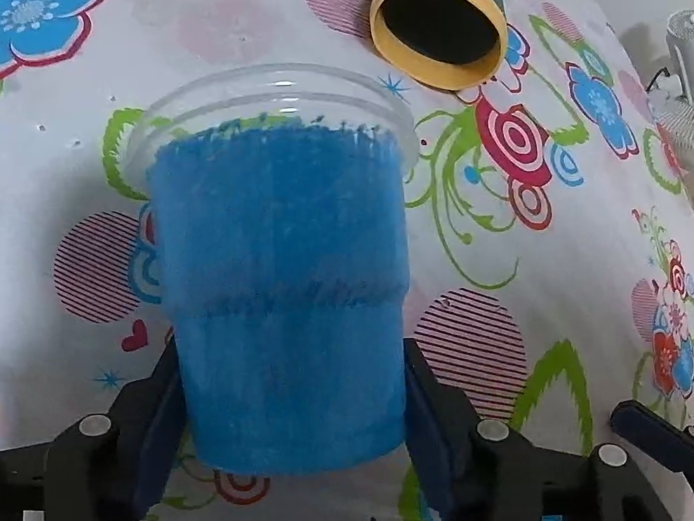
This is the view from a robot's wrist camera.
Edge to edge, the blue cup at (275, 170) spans 60 millimetres.
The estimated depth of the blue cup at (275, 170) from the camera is 89 millimetres.
